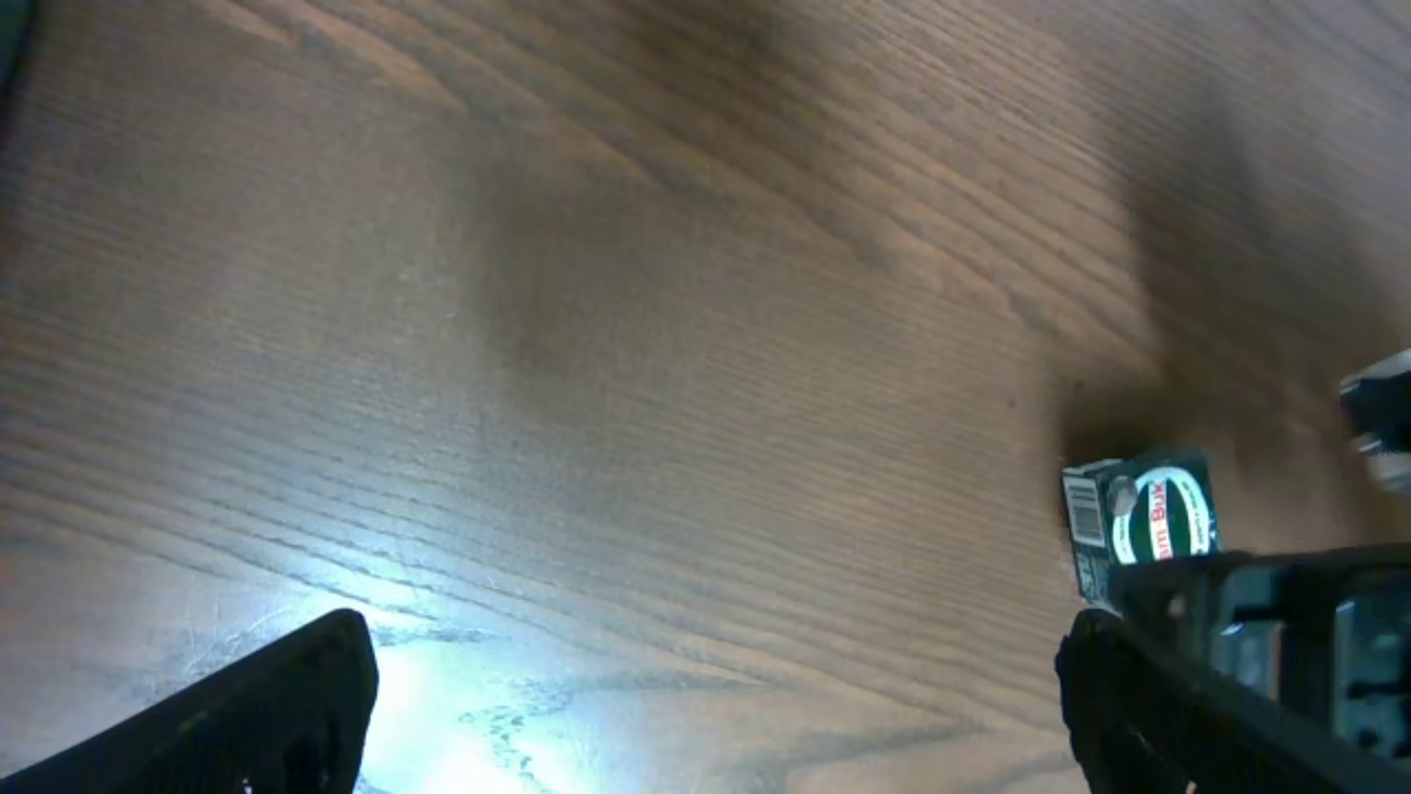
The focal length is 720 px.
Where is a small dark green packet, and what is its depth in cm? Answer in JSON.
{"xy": [1138, 499], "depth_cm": 31.0}
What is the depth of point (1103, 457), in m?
0.341
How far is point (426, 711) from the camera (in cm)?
25.4
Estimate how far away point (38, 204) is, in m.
0.220
